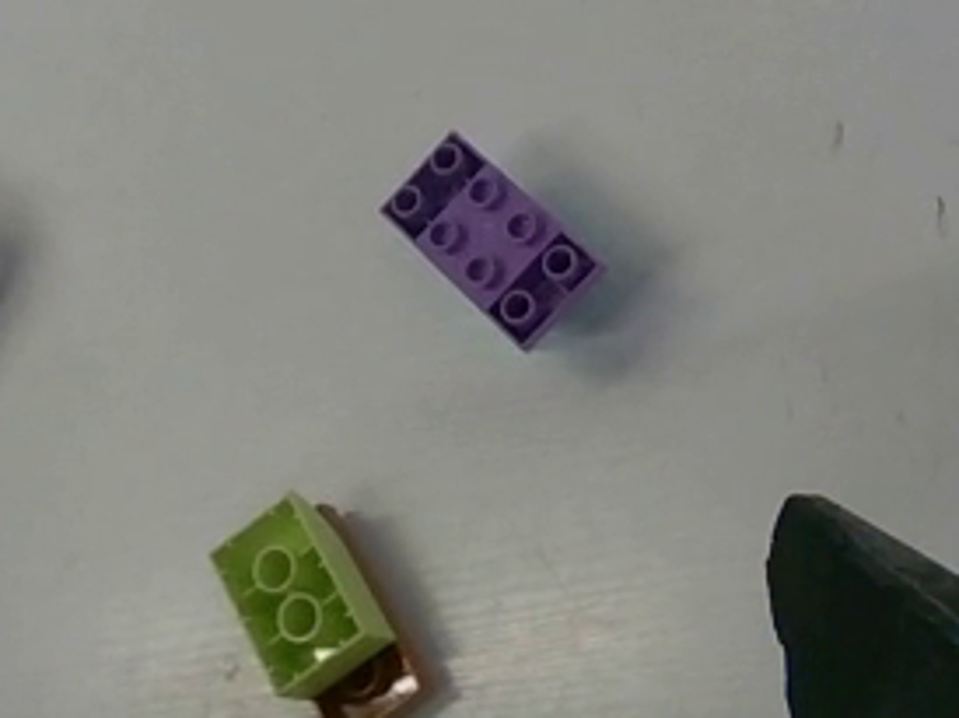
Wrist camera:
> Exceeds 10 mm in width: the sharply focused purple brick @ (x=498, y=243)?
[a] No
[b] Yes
[b] Yes
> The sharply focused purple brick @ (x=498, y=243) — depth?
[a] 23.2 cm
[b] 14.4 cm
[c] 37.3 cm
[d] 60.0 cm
[c] 37.3 cm
